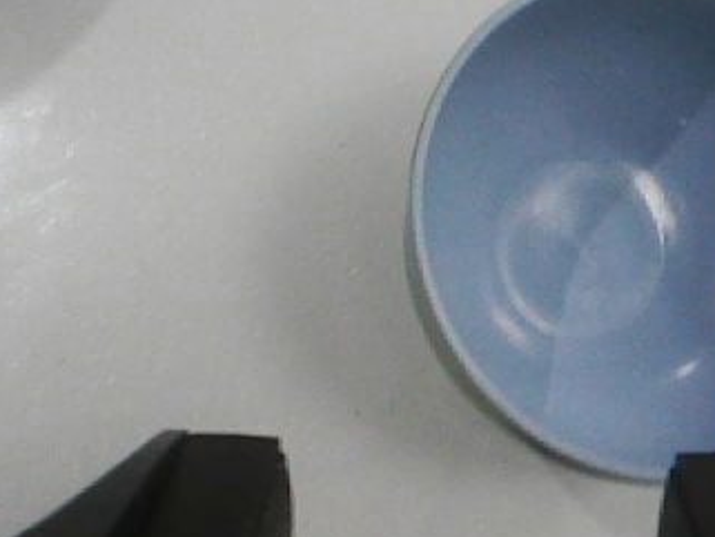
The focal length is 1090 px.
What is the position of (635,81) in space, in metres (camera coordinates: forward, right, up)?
(0.311, 0.081, 0.055)

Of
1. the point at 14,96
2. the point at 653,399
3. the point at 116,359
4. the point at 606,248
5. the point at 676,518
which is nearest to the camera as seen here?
the point at 676,518

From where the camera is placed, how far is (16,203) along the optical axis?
0.359 m

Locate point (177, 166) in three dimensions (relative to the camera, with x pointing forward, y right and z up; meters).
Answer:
(0.359, -0.057, 0.033)

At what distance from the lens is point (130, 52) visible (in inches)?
14.54

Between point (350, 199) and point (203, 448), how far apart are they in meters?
0.243

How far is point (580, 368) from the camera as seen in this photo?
0.302 metres

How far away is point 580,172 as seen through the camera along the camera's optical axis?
0.323 meters

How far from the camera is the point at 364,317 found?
343mm

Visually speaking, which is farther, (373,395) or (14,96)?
(14,96)

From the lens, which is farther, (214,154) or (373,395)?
(214,154)

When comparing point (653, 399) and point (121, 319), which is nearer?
point (653, 399)

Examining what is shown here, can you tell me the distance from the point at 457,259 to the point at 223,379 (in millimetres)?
90

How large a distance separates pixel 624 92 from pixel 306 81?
0.107 meters

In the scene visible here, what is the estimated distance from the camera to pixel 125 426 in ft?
1.117

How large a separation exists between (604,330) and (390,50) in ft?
0.394

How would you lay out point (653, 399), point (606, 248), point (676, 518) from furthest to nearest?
point (606, 248) > point (653, 399) > point (676, 518)

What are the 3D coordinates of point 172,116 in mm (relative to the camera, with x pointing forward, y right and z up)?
(363, -59, 49)

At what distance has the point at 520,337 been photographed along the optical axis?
301 mm

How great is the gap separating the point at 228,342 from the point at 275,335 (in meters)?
0.014

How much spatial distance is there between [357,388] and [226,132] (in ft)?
0.308

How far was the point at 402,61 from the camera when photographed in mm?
363

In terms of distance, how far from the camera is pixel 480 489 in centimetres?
32.9
